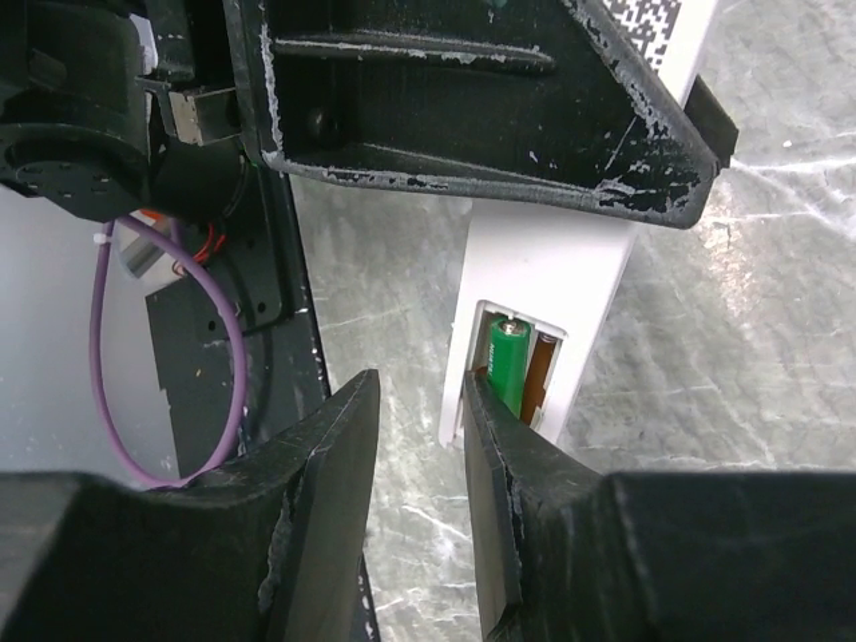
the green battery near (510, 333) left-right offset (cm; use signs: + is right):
+2.3
